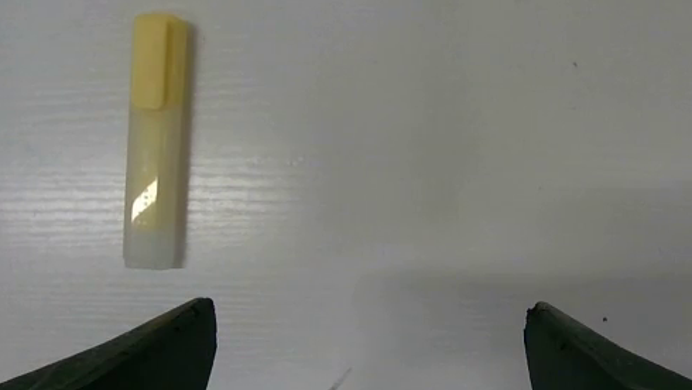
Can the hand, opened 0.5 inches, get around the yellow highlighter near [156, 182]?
No

